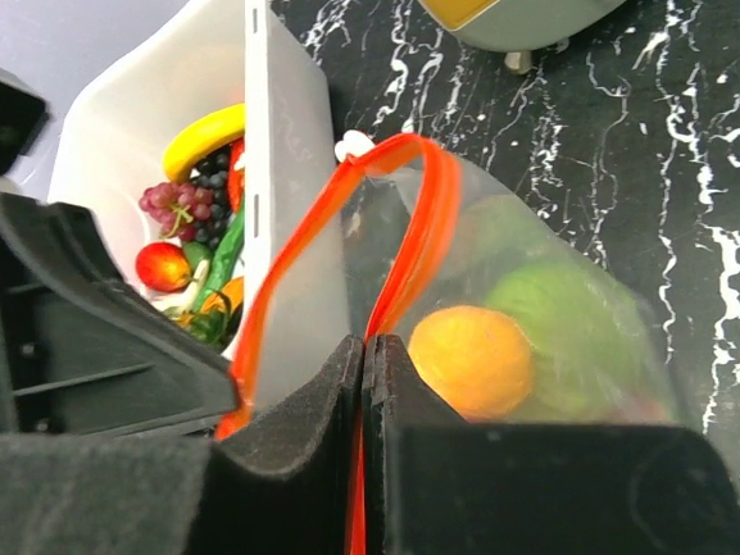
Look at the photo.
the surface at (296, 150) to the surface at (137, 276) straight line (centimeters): 27
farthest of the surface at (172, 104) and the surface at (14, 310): surface at (172, 104)
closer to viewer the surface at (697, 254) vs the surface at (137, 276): surface at (697, 254)
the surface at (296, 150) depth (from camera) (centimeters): 48
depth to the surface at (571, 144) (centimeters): 43
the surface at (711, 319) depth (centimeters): 33
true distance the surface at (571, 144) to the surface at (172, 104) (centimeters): 47
